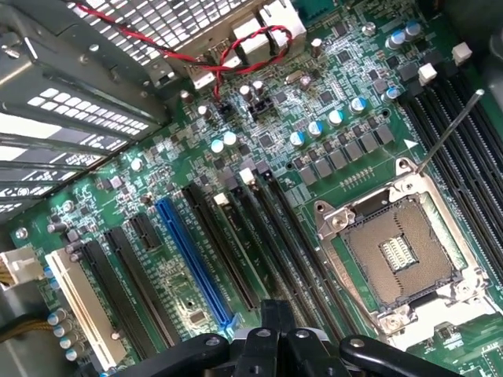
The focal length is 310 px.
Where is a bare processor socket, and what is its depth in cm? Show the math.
Pixel: (401, 251)
Edges: (369, 193), (436, 326)
Span in the image = sqrt((436 - 369)**2 + (326 - 193)**2) = 149 px
Actual span ~ 8.7 cm
Depth = focal length * actual span / span in the image = 310 * 8.7 / 149 = 18.1 cm
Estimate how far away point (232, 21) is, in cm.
16.9
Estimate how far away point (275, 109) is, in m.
0.197
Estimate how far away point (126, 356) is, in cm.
21.6
